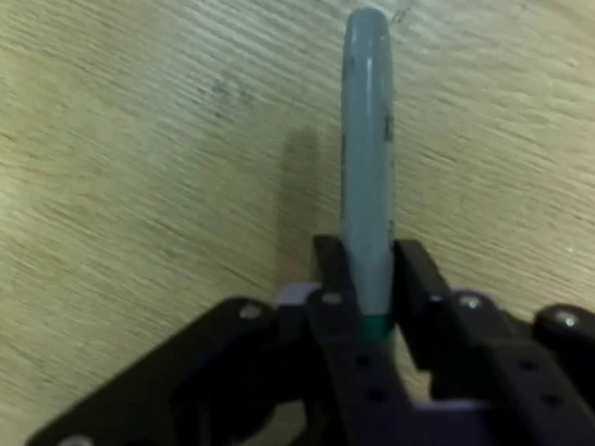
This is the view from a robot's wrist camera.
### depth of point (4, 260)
23.0 cm or so.

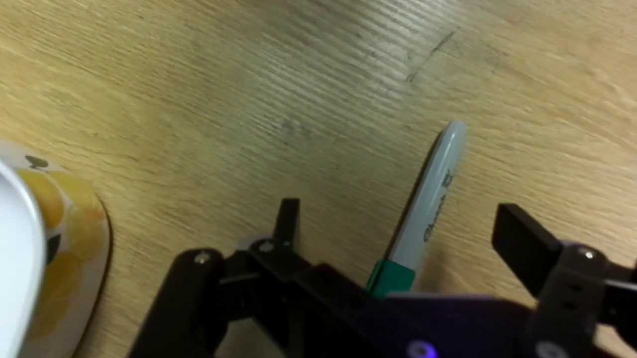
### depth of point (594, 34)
22.4 cm or so.

